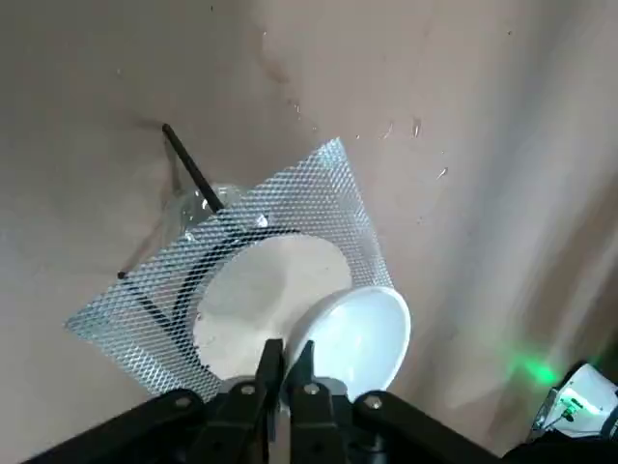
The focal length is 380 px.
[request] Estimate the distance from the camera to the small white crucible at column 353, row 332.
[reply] 0.167 m
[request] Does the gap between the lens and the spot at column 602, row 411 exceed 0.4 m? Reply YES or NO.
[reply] YES
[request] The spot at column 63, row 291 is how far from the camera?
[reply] 0.246 m
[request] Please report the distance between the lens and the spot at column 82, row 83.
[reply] 0.209 m
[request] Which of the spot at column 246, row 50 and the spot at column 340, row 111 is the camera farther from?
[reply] the spot at column 340, row 111
